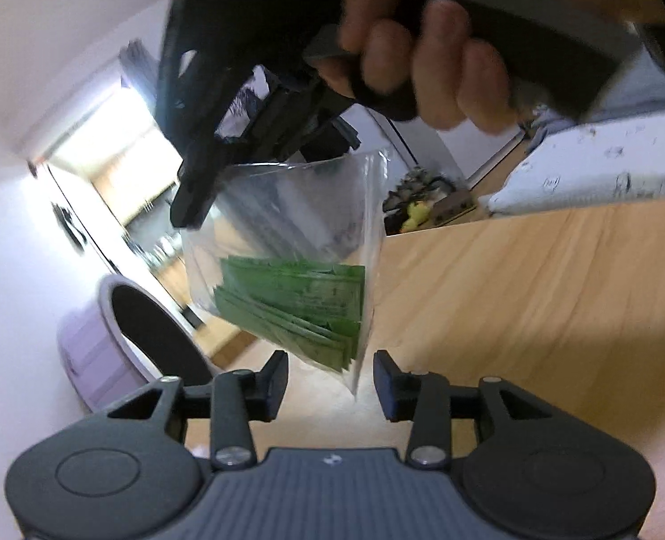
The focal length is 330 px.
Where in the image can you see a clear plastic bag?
(291, 230)

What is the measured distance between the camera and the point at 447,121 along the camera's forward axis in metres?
0.107

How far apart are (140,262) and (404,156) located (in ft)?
9.170

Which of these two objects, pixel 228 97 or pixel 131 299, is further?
pixel 131 299

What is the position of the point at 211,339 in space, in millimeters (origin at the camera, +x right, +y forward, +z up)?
(-916, 2372, -523)

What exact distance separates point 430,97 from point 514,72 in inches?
1.18

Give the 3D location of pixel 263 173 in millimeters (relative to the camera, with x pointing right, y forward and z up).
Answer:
(-33, 153, 47)

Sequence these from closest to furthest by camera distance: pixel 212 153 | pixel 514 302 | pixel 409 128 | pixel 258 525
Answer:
pixel 258 525 → pixel 212 153 → pixel 514 302 → pixel 409 128

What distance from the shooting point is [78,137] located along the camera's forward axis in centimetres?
234.1

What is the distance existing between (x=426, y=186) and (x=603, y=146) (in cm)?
169.7

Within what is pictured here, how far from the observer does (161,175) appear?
10.981 feet

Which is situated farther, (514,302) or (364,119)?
(364,119)

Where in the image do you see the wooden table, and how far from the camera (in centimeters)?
[537, 302], 17.3 centimeters

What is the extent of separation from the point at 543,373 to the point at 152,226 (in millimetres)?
4052

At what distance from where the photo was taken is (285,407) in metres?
0.263

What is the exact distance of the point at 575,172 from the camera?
0.392m

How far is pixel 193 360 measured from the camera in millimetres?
1595

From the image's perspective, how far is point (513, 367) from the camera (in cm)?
14.9

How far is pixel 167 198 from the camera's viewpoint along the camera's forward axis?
3.540 m
